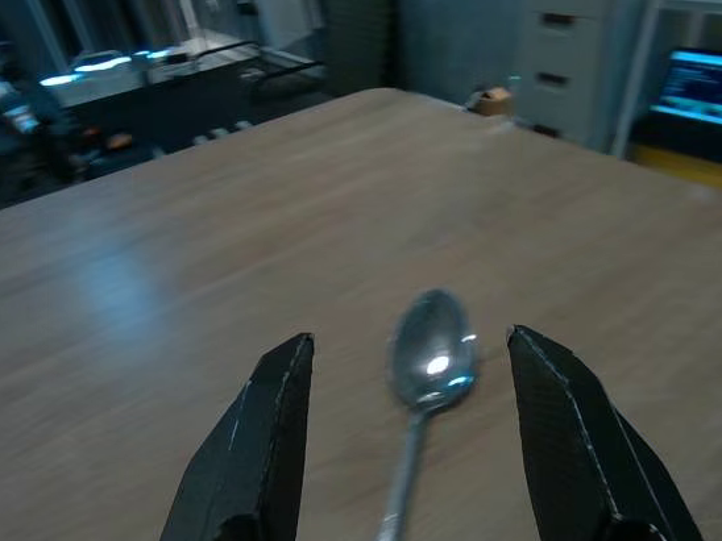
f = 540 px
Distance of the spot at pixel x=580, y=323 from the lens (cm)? About 28.0 cm
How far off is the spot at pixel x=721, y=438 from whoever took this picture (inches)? About 8.5 in
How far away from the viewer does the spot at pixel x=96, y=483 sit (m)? About 0.231 m
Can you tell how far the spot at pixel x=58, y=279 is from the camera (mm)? About 378 mm
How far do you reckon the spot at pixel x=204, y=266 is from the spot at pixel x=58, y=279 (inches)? About 4.1 in
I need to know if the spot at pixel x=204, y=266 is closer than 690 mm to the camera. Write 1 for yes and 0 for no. 1
